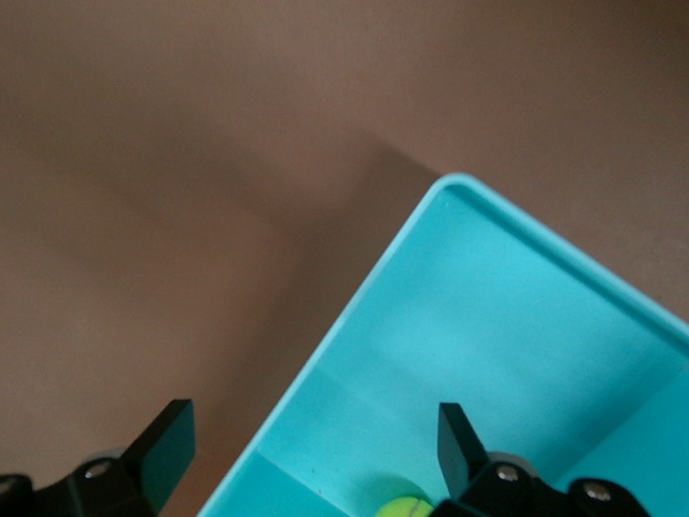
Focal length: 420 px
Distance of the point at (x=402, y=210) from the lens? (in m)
about 0.296 m
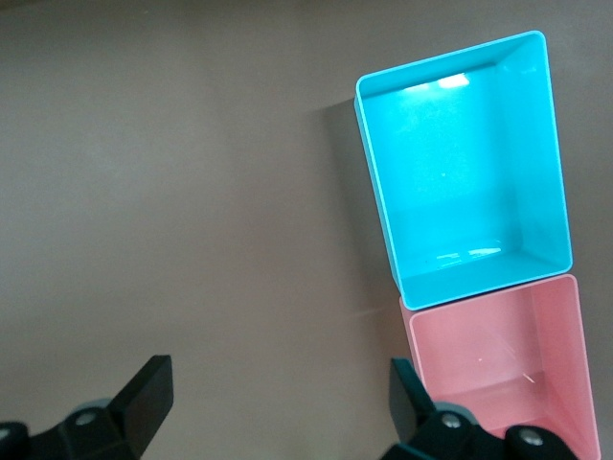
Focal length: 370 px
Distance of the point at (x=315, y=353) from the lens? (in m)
about 0.634 m
